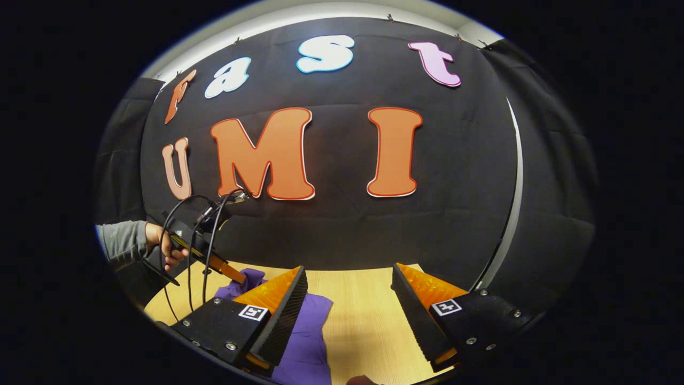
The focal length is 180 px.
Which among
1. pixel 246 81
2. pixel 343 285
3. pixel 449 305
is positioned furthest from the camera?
pixel 343 285

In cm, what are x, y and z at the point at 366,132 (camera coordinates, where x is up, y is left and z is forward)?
(20.5, -6.4, 44.8)

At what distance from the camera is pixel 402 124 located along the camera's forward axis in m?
0.442

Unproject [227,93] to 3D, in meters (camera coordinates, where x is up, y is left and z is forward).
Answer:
(0.405, 0.401, 0.381)

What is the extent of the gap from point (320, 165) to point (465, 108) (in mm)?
565

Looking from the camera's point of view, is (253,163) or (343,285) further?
(343,285)

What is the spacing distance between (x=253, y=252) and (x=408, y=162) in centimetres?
69.7

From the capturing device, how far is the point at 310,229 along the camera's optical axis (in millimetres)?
560

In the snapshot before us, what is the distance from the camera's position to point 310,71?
0.377m

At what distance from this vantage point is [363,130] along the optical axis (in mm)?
445

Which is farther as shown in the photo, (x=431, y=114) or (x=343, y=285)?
(x=343, y=285)

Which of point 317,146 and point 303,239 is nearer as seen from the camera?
point 317,146

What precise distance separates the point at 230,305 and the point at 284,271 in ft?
2.189

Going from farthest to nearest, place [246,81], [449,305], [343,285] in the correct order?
[343,285]
[246,81]
[449,305]

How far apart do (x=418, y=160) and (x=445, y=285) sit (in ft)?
1.541

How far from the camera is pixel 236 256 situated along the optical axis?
62.4cm

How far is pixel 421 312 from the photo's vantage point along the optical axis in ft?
0.227

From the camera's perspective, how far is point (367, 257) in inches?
24.76

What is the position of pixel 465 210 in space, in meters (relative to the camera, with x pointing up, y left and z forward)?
(-0.060, -0.488, 0.558)

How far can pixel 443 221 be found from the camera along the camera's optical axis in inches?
22.55

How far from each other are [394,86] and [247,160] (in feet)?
1.677

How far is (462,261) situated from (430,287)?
2.643 feet

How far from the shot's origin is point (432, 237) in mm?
601
